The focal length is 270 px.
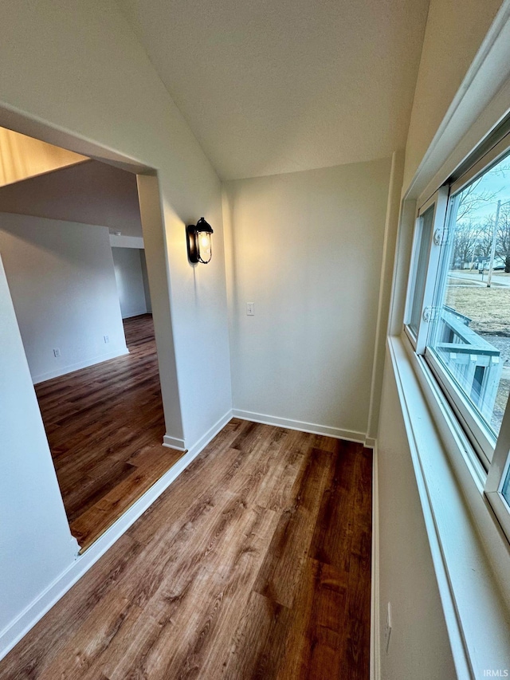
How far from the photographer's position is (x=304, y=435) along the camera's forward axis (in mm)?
2645

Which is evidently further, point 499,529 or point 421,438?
point 421,438

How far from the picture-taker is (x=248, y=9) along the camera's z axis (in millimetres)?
1348

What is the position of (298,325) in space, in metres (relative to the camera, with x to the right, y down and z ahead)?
(0.39, -0.13, 2.48)

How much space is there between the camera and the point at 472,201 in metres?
1.04

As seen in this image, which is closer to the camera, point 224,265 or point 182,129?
point 182,129

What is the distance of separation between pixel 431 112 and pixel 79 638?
2.64 meters

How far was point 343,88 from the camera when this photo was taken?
160cm

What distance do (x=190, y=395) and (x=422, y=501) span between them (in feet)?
6.24

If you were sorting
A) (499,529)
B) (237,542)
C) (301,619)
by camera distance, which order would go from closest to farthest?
(499,529)
(301,619)
(237,542)

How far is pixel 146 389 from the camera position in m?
3.69

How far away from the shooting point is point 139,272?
948cm

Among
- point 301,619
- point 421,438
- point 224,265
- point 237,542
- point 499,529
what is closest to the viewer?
point 499,529

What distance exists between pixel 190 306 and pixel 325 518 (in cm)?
178

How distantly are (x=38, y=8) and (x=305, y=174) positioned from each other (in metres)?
1.65

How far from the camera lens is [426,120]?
44.3 inches

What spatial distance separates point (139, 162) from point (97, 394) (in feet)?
9.71

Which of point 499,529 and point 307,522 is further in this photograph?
point 307,522

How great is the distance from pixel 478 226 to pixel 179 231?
1.76m

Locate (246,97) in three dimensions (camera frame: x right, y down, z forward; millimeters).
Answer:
(-53, -1528, 1730)

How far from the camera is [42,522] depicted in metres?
1.31

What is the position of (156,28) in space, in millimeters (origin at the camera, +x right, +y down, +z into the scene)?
(-532, -1684, 1483)

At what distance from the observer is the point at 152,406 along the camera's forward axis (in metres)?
3.22
